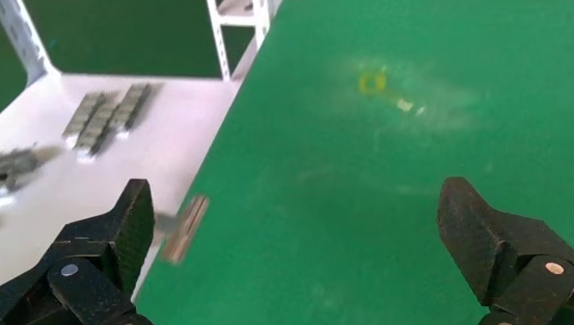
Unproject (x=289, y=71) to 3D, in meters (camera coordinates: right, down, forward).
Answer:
(0.002, -0.116, 0.575)

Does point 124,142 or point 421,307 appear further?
point 124,142

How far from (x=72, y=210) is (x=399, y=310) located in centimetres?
45.3

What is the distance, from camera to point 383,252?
374 millimetres

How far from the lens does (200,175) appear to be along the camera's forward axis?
44.9 centimetres

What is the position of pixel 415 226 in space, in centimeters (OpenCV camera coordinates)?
(10.9, 5.5, 39.2)

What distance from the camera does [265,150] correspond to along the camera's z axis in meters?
0.47

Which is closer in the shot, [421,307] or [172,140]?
[421,307]

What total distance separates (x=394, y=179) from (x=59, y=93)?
0.65 metres

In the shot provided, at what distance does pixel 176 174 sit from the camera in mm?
628

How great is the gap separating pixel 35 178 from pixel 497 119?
0.62 meters

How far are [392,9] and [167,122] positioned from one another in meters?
0.38

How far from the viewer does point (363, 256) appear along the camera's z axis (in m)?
0.37

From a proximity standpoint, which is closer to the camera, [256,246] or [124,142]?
[256,246]

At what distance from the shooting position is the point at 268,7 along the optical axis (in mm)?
671

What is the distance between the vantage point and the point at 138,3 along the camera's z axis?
266.1cm

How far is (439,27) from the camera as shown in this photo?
0.62m

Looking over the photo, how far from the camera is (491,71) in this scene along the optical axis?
0.55 meters

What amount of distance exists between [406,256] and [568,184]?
0.17 meters

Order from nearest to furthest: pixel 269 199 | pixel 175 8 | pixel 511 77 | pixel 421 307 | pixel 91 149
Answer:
pixel 421 307 → pixel 269 199 → pixel 511 77 → pixel 91 149 → pixel 175 8

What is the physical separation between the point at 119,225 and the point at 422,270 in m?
0.29

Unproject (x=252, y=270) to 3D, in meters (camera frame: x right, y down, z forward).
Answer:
(-0.028, 0.088, 0.368)

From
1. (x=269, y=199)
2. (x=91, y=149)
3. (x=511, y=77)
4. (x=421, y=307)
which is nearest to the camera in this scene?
(x=421, y=307)
